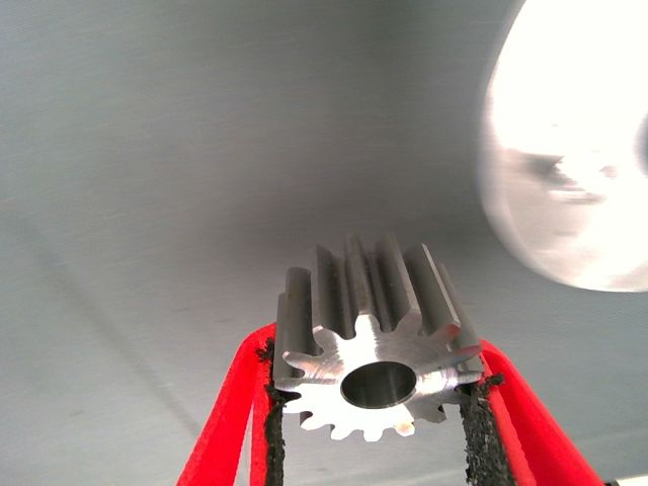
From the surface at (338, 467), how far is the surface at (488, 418)? Use a full sentence.

Taking depth into account, the surface at (338, 467) and the surface at (488, 418) are 17.7 cm apart.

Give me the range from the camera to the surface at (523, 118). Use a full sentence.

The surface at (523, 118) appears at a camera distance of 11.5 cm.

Okay, the surface at (470, 54) versus the surface at (164, 251): which one's closer to the camera? Use a full sentence.

Weighing the surface at (470, 54) against the surface at (164, 251) for camera distance, the nearer is the surface at (470, 54).

Which one is deeper in the image, the surface at (596, 237) or the surface at (80, 405)? Use a full sentence.

Of the pair the surface at (80, 405) and the surface at (596, 237), the one farther out is the surface at (80, 405).

Which is the closer of the two, the surface at (338, 467) or the surface at (488, 418)? Use a full sentence.

From the camera's viewpoint, the closer of the surface at (338, 467) and the surface at (488, 418) is the surface at (488, 418).

How far is the surface at (80, 405) to the surface at (596, 237)? Use a full sentence.

In the real scene, the surface at (80, 405) and the surface at (596, 237) are separated by 22.7 cm, point to point.

